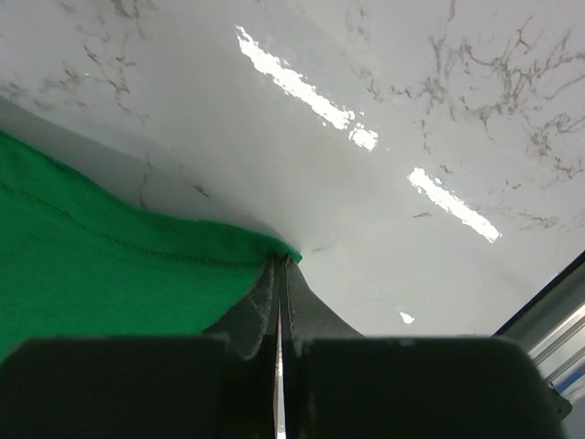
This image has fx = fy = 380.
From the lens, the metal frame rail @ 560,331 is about 23.7 cm away.
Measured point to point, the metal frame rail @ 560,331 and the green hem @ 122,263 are 25.4 cm apart.
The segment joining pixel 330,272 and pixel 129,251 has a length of 8.2 cm.
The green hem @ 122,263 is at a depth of 13.9 cm.
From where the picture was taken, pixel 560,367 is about 25.8 cm away.
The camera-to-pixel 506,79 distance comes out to 14.1 cm.
